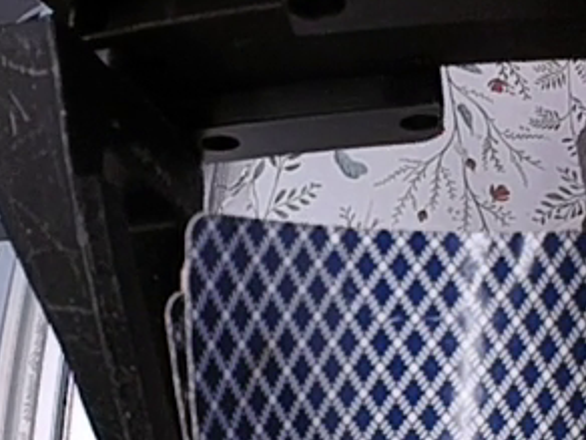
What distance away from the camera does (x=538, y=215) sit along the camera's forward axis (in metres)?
0.38

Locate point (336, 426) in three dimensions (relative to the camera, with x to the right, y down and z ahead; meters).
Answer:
(0.004, 0.020, 0.065)

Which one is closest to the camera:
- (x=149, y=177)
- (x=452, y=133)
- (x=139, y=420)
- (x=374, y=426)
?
(x=374, y=426)

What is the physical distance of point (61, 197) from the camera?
86 millimetres

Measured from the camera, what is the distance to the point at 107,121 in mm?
97

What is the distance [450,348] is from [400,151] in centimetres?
34.7

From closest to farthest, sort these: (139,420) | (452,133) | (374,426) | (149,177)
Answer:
(374,426) → (139,420) → (149,177) → (452,133)

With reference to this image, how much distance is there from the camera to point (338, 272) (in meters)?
0.07

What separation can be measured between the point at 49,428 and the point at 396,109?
0.29m

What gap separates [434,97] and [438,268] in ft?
0.22

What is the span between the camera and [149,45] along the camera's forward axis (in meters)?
0.12

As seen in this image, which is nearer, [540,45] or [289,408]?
[289,408]

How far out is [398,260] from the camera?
0.07 meters

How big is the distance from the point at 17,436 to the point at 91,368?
0.29 m

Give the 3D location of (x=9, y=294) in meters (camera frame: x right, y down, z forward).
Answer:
(-0.163, 0.038, 0.369)

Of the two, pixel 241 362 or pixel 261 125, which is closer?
pixel 241 362

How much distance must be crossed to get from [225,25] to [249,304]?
0.06 meters

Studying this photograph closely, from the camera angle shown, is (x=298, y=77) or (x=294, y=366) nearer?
(x=294, y=366)

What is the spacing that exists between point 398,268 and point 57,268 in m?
0.05

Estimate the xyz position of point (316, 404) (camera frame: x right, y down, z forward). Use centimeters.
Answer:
(0.2, 1.8, 6.5)

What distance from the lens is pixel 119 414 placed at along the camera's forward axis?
0.09 meters

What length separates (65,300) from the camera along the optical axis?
8.8 cm

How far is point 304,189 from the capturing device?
1.289 feet
